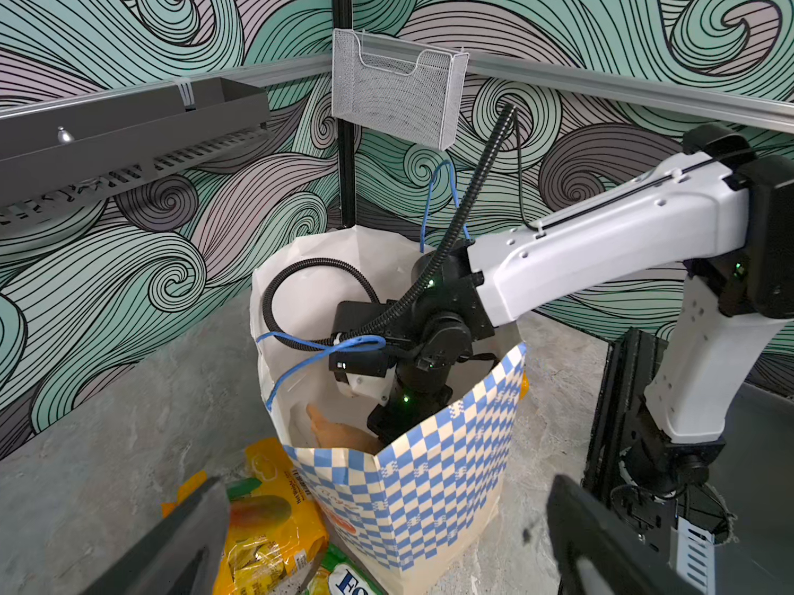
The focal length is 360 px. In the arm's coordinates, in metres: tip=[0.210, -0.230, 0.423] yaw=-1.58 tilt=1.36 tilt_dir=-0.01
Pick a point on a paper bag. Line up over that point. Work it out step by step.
Paper bag: pixel (436, 488)
Going straight down, the gripper lands: below the picture
Error right in the picture ≈ 0.044 m
Error up in the picture ≈ 0.082 m
Picture right, in the arm's axes = (cos(yaw), sin(yaw)) = (cos(-1.58), sin(-1.58)) = (-0.009, -1.000)
Picture up, in the arm's axes = (-sin(yaw), cos(yaw)) = (1.000, -0.009)
Move = error right · picture right + error up · picture up = 0.044 · (-0.009, -1.000) + 0.082 · (1.000, -0.009) = (0.082, -0.045) m
New position = tip + move = (0.210, -0.230) + (0.082, -0.045) = (0.292, -0.275) m
Distance to move = √(0.082² + (-0.045)²) = 0.094 m
Lined up to begin with (within 0.02 m)? 0.094 ≥ 0.02, so no
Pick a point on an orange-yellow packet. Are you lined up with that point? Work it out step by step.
Orange-yellow packet: pixel (265, 526)
Going straight down, the gripper lands: below the picture
Error right in the picture ≈ -0.125 m
Error up in the picture ≈ 0.114 m
Picture right, in the arm's axes = (cos(yaw), sin(yaw)) = (cos(-1.58), sin(-1.58)) = (-0.009, -1.000)
Picture up, in the arm's axes = (-sin(yaw), cos(yaw)) = (1.000, -0.009)
Move = error right · picture right + error up · picture up = -0.125 · (-0.009, -1.000) + 0.114 · (1.000, -0.009) = (0.115, 0.124) m
New position = tip + move = (0.210, -0.230) + (0.115, 0.124) = (0.325, -0.106) m
Distance to move = √(0.115² + 0.124²) = 0.169 m
Lined up (within 0.02 m)? 0.169 ≥ 0.02, so no
